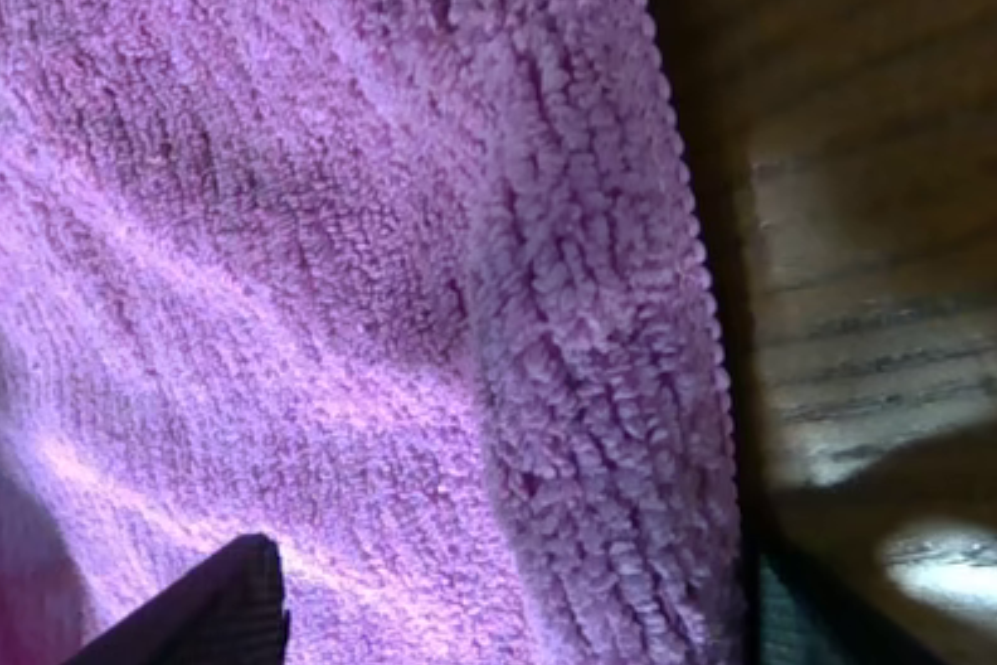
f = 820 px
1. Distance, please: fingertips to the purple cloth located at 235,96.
8.1cm.
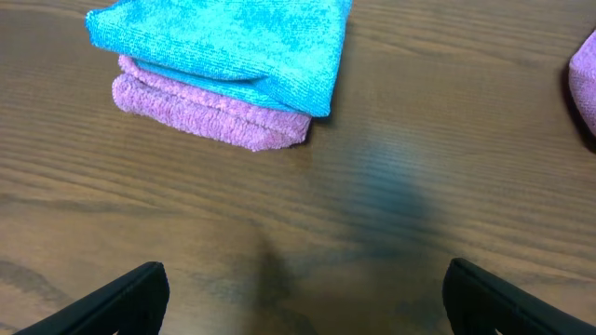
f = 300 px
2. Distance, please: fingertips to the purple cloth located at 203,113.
15.6cm.
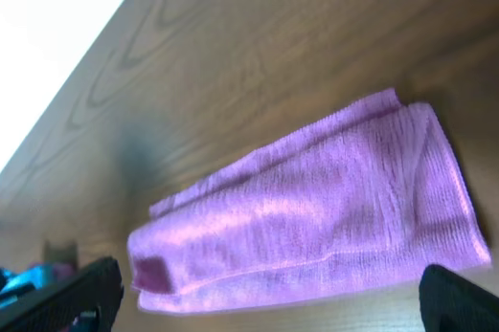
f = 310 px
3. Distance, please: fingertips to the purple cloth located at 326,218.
11.1cm.
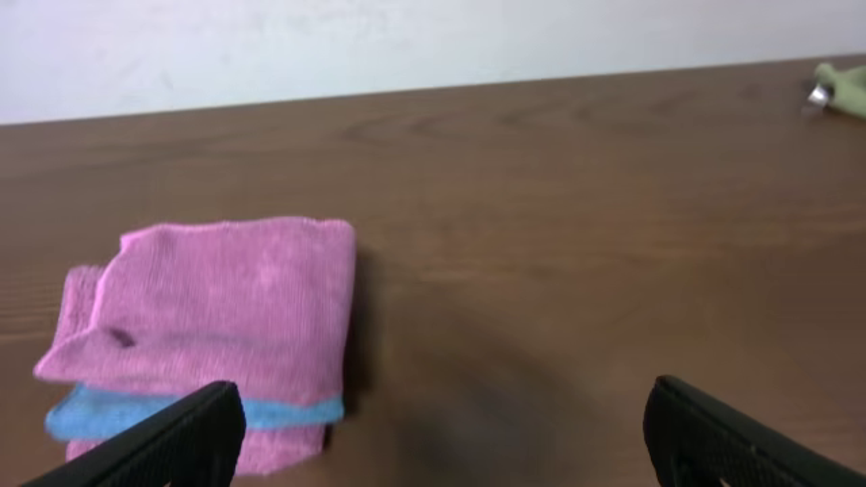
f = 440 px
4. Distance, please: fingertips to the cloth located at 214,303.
20.6cm.
